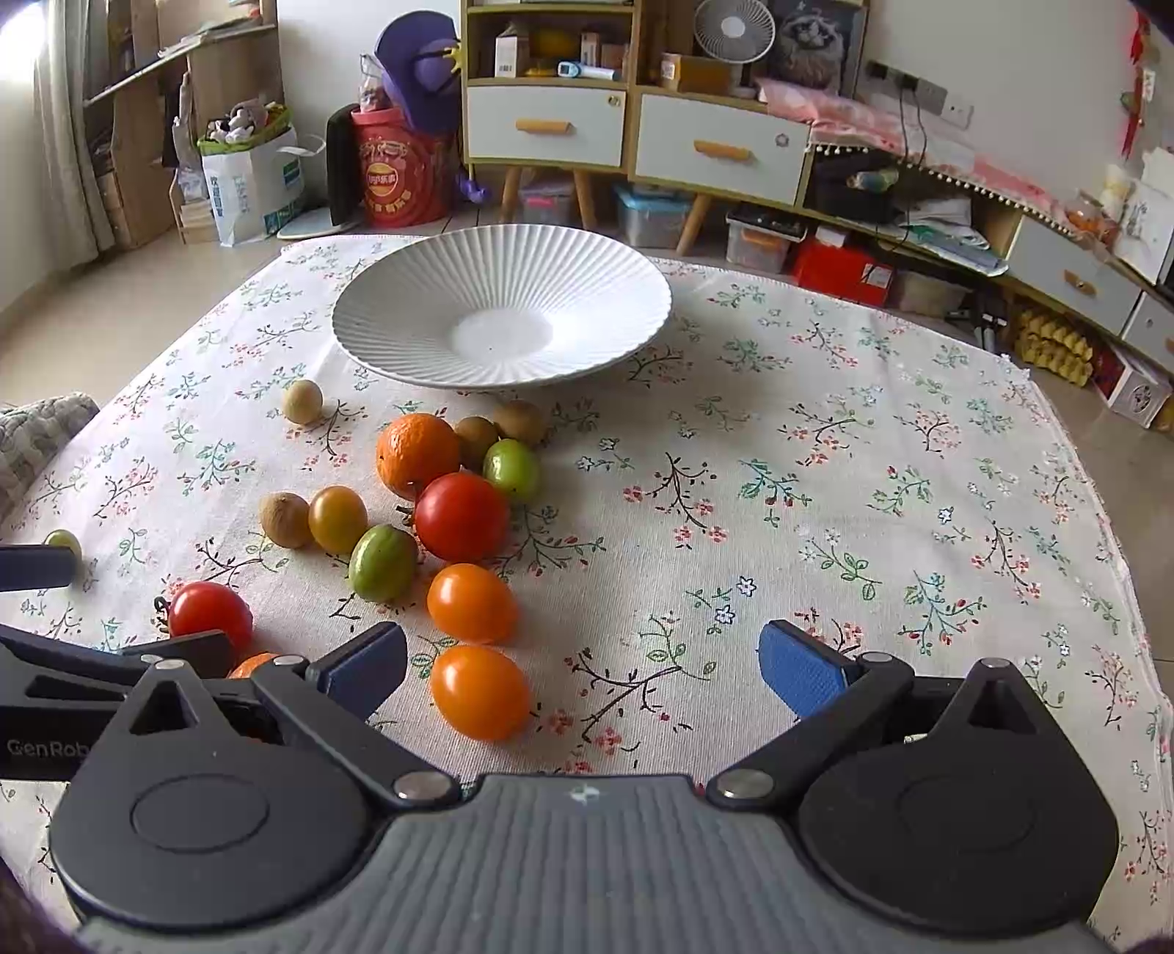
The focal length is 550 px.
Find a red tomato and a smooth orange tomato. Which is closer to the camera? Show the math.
Red tomato: at (462, 518), depth: about 21.8 cm
Smooth orange tomato: at (470, 601), depth: about 19.7 cm
Comparison: 19.7 < 21.8
Answer: smooth orange tomato
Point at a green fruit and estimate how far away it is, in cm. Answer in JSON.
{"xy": [381, 571], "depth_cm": 20.9}
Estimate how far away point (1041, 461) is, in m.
0.301
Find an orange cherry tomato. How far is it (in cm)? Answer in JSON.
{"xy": [478, 687], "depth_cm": 17.3}
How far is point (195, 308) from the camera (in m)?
1.052
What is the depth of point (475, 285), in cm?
36.5
